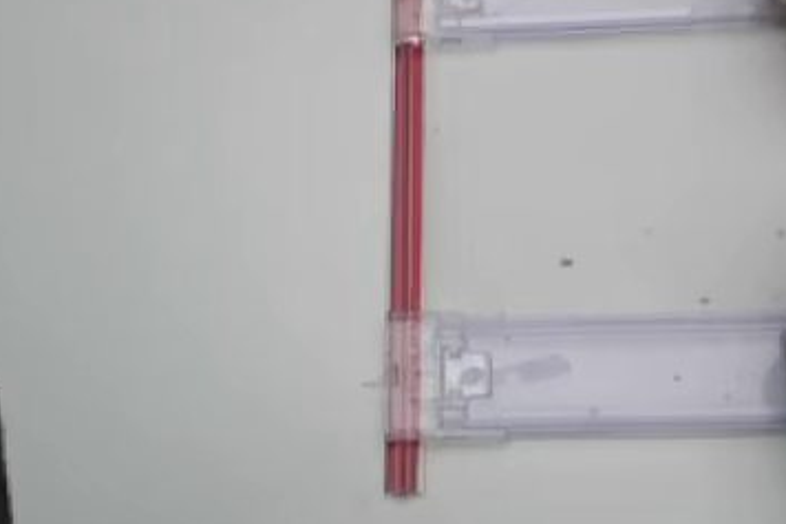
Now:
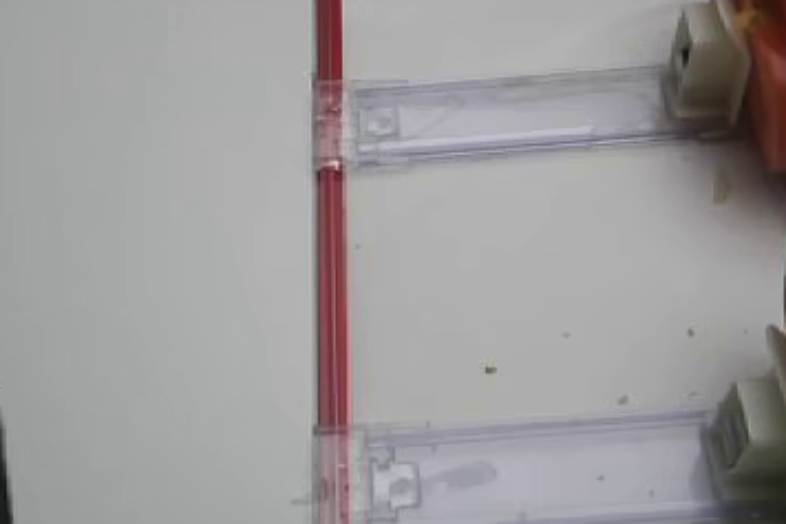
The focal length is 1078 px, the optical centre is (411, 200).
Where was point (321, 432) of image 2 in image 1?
[393, 317]
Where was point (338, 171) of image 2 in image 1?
[418, 47]
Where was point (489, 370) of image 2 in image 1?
[566, 262]
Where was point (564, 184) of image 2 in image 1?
[655, 70]
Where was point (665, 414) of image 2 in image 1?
[747, 317]
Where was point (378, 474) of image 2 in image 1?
[450, 362]
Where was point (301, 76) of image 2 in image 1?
out of view
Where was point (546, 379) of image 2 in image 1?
[625, 274]
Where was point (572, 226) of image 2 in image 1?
[662, 116]
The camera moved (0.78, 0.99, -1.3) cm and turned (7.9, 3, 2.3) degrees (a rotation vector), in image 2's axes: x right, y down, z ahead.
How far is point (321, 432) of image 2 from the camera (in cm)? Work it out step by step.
In image 1: (393, 317)
Lens distortion: small
Without the rotation = (393, 317) rotated by (-7.9, -3, -2.3) degrees = (343, 473)
Parallax in y = 473 - 432 = 41 px
Pixels from centre = 473 - 200 = 273 px
Depth = (focal length · move down - pixels from centre · move ahead) / parallax = (1078 · 0.99 - 273 · (-1.3)) / 41 = (1067.22 - (-354.9)) / 41 = 1422.12 / 41 = 34.7 cm
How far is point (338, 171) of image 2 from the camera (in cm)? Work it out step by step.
In image 1: (418, 47)
Lens distortion: small
Without the rotation = (418, 47) rotated by (-7.9, -3, -2.3) degrees = (359, 198)
Parallax in y = 198 - 171 = 27 px
Pixels from centre = 198 - 200 = -2 px
Depth = (focal length · move down - pixels from centre · move ahead) / parallax = (1078 · 0.99 - (-2) · (-1.3)) / 27 = (1067.22 - 2.6) / 27 = 1064.62 / 27 = 39.4 cm
